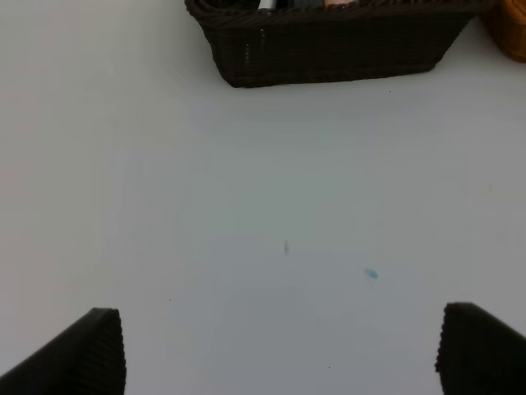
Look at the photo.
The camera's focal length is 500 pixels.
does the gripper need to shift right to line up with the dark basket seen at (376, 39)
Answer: yes
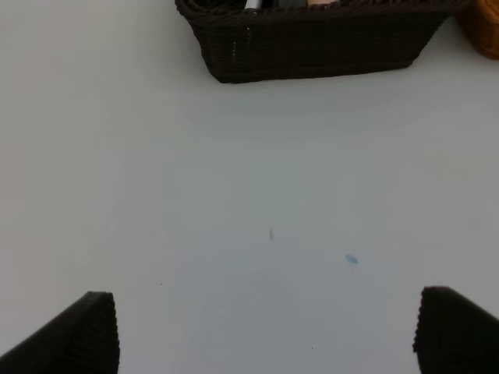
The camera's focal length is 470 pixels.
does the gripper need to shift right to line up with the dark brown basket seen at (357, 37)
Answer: yes
